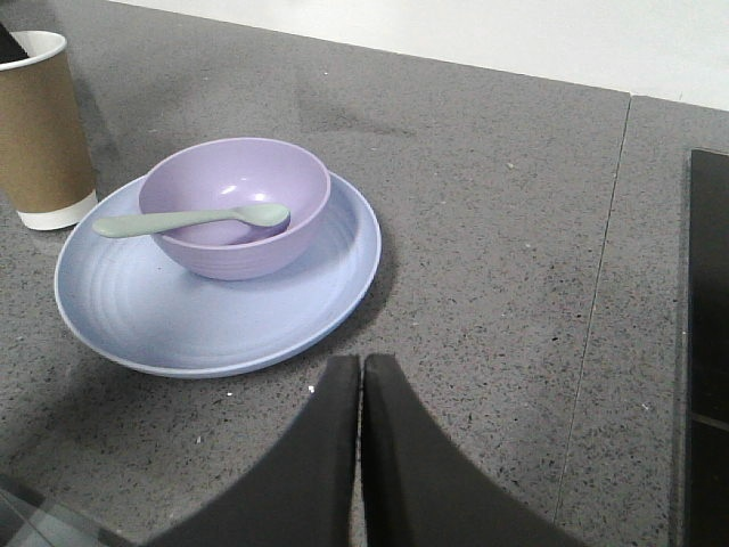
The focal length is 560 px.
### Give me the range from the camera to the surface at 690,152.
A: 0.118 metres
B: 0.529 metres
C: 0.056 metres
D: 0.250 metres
B

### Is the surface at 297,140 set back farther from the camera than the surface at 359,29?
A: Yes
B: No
B

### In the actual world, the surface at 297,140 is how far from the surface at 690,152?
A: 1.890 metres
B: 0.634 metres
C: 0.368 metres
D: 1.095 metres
C

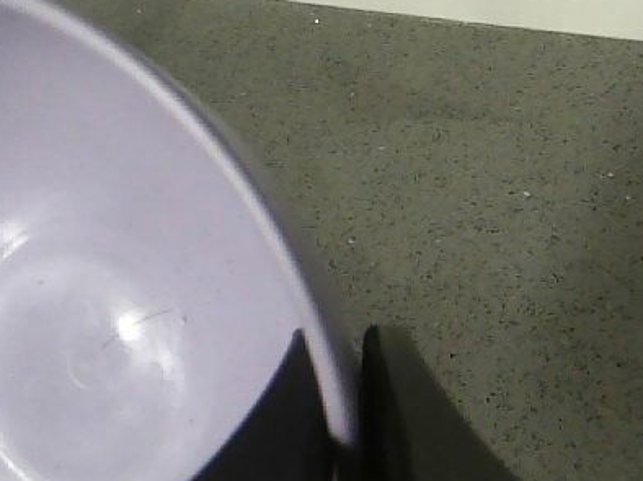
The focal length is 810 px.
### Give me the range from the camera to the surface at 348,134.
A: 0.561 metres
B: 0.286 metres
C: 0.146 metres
A

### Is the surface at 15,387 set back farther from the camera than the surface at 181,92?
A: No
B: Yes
B

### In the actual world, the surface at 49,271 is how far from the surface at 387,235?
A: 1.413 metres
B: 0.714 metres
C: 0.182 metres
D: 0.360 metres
D

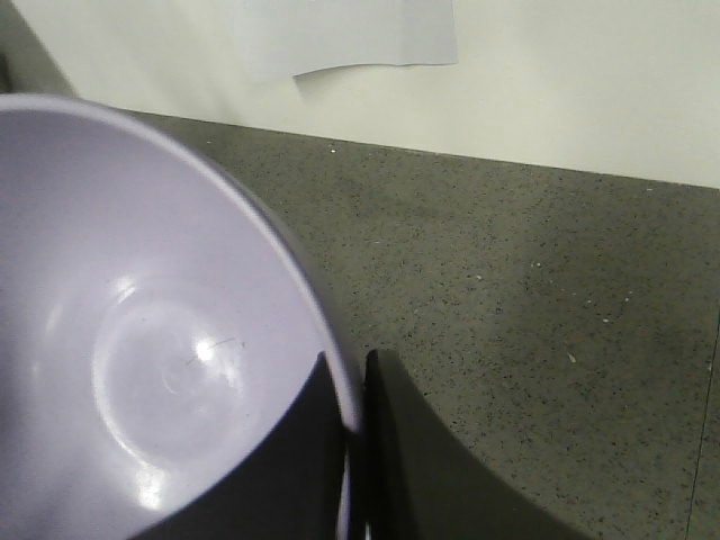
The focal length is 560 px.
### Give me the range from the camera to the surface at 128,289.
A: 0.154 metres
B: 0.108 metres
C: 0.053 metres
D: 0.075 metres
A

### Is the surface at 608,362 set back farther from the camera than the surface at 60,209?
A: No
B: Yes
B

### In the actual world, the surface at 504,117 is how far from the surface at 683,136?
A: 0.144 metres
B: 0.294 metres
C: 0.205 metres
A

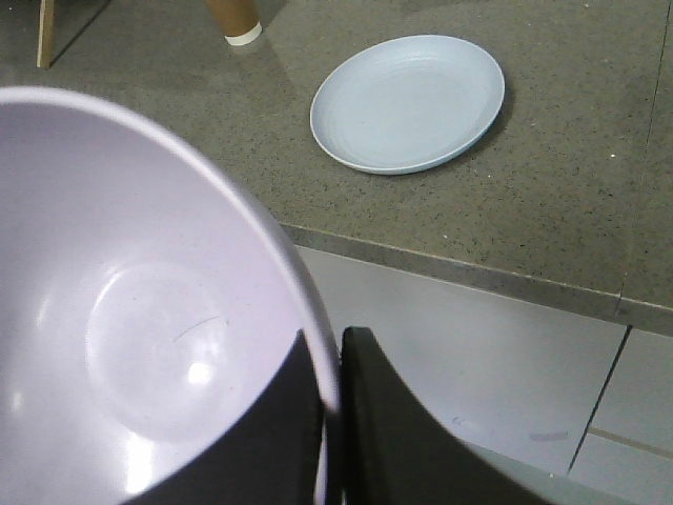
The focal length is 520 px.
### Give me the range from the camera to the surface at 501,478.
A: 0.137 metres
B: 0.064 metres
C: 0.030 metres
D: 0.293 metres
B

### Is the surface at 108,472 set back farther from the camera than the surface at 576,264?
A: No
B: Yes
A

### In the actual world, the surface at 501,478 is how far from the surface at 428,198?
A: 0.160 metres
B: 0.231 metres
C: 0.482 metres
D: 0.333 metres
C

